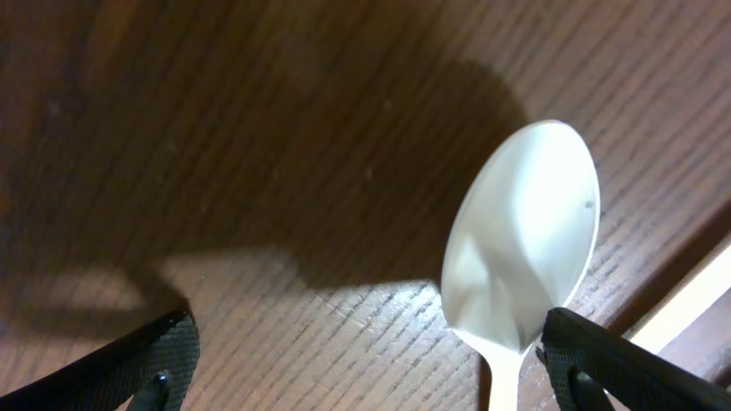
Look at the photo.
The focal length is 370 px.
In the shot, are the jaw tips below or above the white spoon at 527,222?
below

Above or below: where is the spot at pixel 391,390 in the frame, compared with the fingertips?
below

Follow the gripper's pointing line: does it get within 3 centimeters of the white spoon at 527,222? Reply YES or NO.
NO

